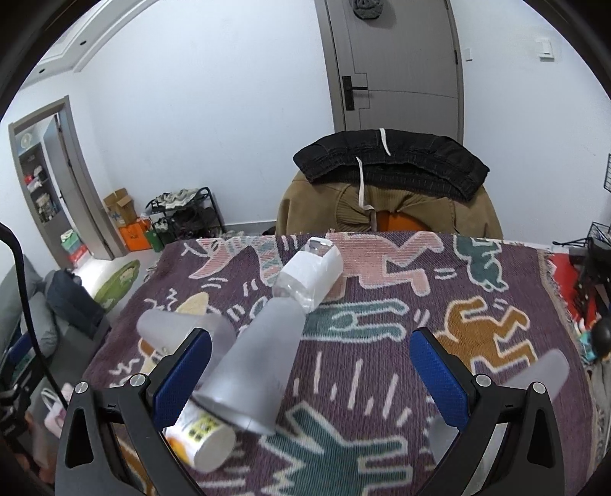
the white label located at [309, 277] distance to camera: 11.6 in
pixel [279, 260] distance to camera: 16.1 in
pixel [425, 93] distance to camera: 41.7 in
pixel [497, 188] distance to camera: 35.9 in
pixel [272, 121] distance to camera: 53.6 in
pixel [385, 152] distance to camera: 19.8 in
